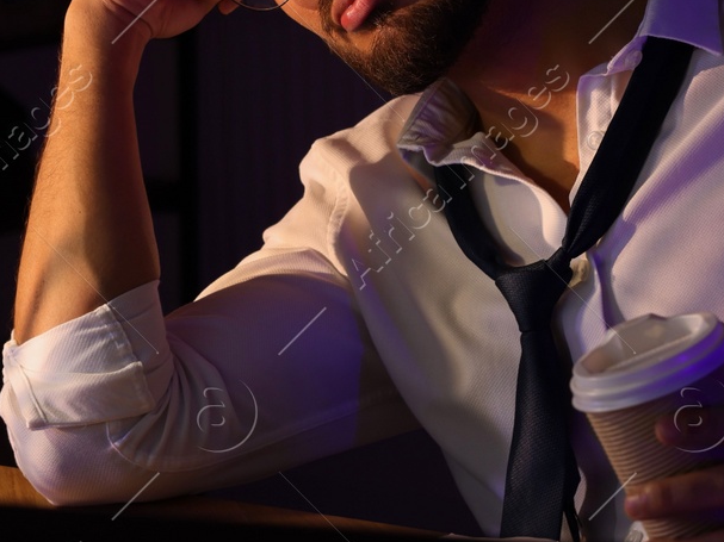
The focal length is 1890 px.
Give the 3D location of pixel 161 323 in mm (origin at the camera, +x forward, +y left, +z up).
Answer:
(1535, 161, -42)

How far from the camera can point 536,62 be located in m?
1.61

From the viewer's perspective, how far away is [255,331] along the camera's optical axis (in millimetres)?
1608

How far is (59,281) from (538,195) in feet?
1.33

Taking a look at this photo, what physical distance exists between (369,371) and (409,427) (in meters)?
0.11

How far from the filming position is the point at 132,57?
1.68 meters

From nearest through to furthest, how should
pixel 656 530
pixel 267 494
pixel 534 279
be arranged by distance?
pixel 656 530
pixel 534 279
pixel 267 494

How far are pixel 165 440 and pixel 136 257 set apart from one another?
0.56ft

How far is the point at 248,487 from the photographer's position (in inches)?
140

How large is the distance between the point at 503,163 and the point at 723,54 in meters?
0.20

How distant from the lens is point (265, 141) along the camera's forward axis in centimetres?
368

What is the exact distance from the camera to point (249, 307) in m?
1.63

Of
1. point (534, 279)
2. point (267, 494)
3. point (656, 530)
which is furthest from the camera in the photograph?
point (267, 494)

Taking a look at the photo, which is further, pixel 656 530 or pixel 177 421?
pixel 177 421

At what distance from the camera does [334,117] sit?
140 inches

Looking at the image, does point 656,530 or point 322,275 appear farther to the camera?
point 322,275

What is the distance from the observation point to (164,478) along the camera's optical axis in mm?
1507

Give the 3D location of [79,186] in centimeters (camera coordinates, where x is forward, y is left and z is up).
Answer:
(161, 24, 7)

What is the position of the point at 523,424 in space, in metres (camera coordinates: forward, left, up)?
(1.41, -0.12, -0.11)

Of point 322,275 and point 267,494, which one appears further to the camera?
point 267,494

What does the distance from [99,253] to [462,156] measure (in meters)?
0.31

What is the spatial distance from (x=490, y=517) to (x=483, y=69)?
39 centimetres

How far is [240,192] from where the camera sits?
3760 mm
